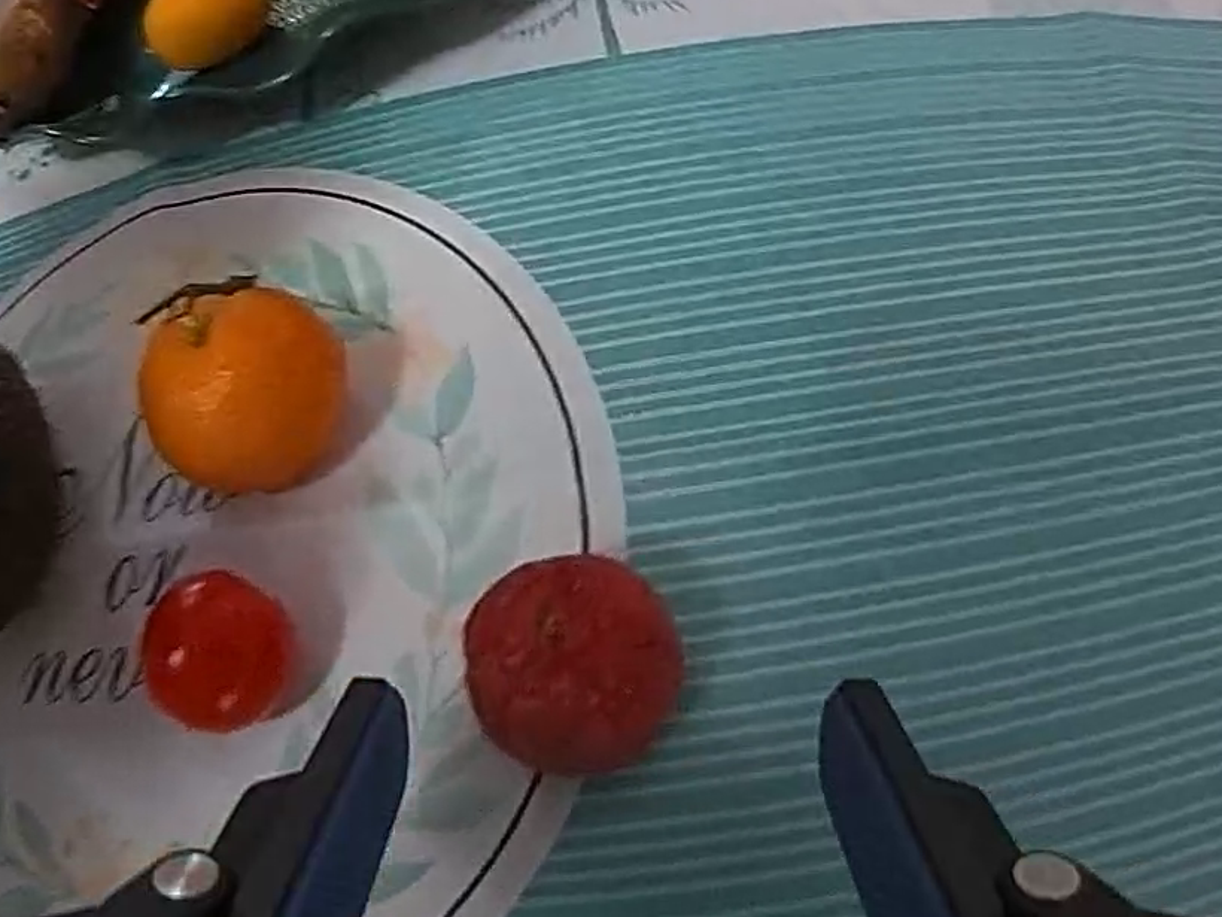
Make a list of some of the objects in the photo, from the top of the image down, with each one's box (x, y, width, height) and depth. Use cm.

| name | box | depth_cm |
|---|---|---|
| orange fruit | [137, 285, 209, 210] | 14.9 |
| dark red round fruit | [463, 555, 221, 220] | 12.6 |
| red tomato | [140, 570, 154, 162] | 13.8 |

